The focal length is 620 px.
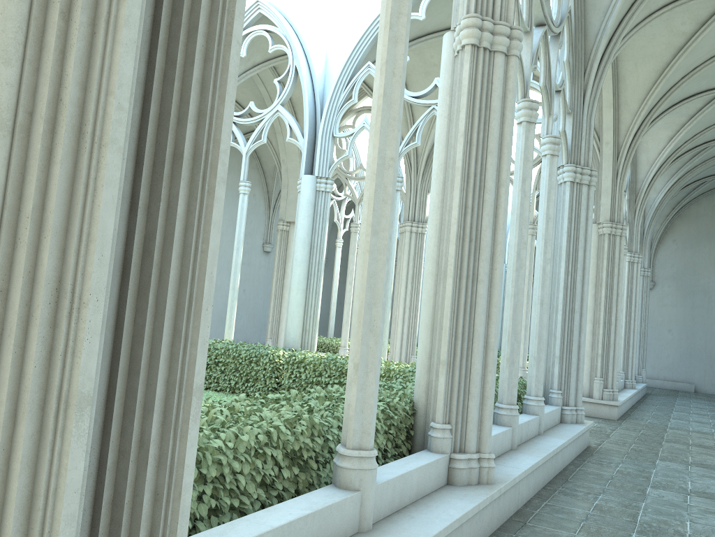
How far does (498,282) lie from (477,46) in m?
1.92

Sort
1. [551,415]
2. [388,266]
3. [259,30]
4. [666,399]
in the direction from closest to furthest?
[388,266], [551,415], [259,30], [666,399]

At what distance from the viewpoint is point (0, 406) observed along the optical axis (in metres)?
1.51

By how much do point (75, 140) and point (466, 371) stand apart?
12.5 feet

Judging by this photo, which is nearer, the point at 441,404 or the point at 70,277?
the point at 70,277

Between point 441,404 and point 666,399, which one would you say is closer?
point 441,404

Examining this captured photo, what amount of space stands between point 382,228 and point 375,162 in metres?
0.39

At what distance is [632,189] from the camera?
56.3ft

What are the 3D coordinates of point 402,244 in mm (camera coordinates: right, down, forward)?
(1127, -603, 15494)

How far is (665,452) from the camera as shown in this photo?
30.3ft

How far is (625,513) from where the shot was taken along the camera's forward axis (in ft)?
18.6

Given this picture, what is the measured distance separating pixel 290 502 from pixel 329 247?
960 inches

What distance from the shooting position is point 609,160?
1319 cm

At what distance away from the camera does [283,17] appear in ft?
40.3

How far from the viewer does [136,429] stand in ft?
6.12

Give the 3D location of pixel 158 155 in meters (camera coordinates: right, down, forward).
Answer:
(-0.63, -0.35, 1.94)

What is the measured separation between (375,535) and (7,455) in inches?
93.3

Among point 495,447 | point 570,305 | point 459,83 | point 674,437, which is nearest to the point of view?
point 459,83

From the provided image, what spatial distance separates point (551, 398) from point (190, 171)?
25.8 ft

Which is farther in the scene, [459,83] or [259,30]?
[259,30]

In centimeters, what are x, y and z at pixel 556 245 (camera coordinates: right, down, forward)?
(294, -33, 912)

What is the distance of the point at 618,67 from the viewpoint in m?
12.5

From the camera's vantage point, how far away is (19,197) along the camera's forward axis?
1572 millimetres
